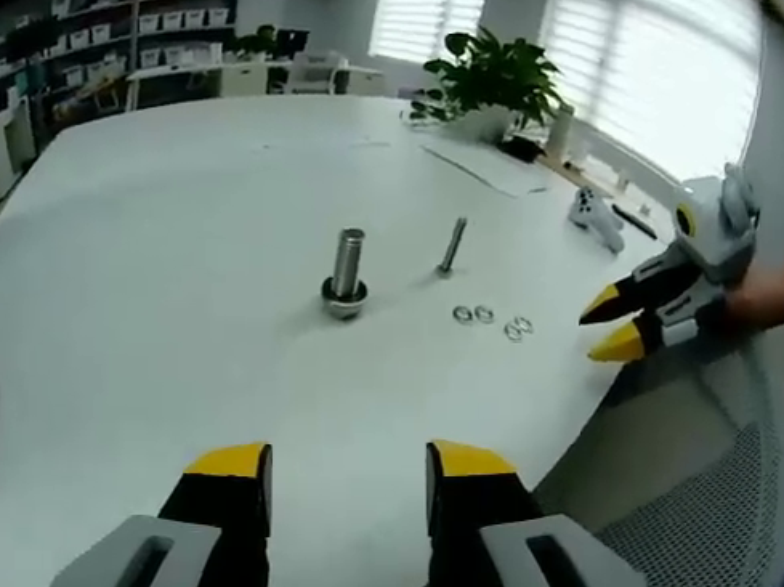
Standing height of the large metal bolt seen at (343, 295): 67 millimeters.
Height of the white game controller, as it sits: 48 millimeters.
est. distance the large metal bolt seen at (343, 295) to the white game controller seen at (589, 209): 541 millimeters.
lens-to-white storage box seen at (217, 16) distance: 3219 millimeters.
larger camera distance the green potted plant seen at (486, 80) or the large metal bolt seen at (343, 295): The green potted plant.
